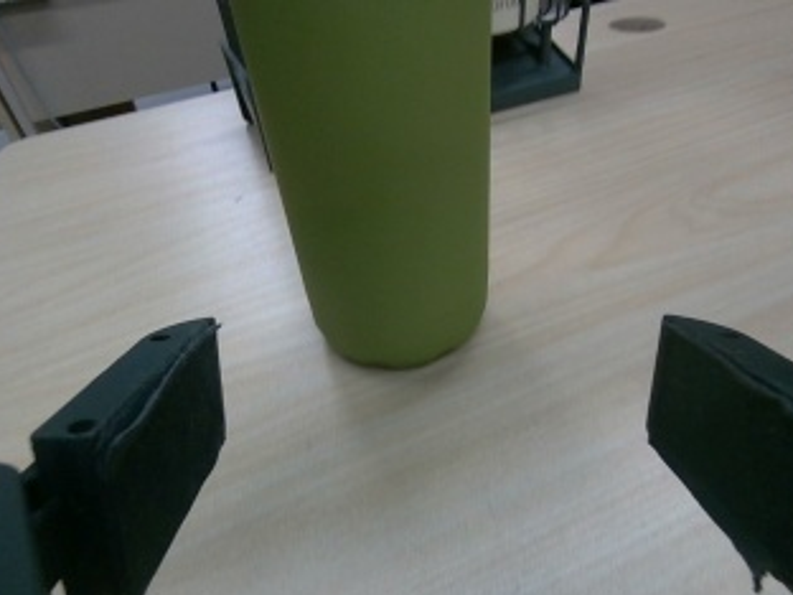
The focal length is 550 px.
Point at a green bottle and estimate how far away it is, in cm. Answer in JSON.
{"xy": [369, 69], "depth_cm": 13.9}
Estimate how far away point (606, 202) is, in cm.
28.2
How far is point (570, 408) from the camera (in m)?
0.187
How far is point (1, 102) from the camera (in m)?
1.353
